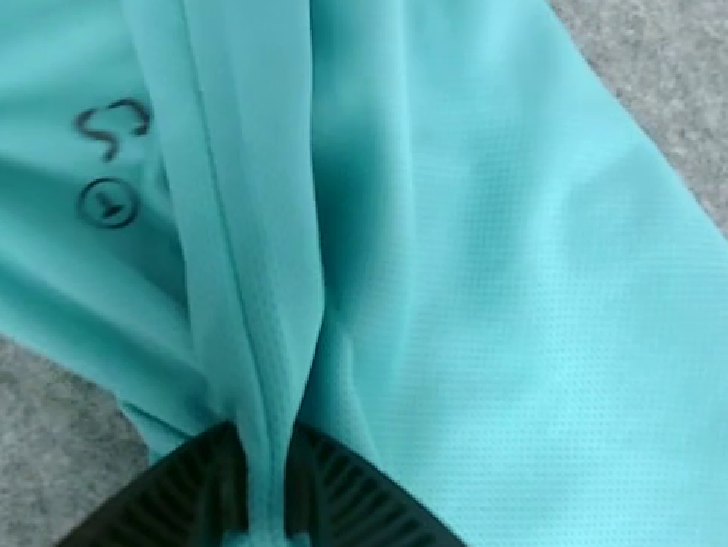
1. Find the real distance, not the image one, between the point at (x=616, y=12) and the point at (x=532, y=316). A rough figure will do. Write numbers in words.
eight centimetres
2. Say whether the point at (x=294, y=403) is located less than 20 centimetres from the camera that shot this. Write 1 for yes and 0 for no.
1
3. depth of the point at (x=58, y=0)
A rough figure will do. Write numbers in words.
fourteen centimetres
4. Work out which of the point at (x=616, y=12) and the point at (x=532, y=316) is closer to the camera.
the point at (x=532, y=316)
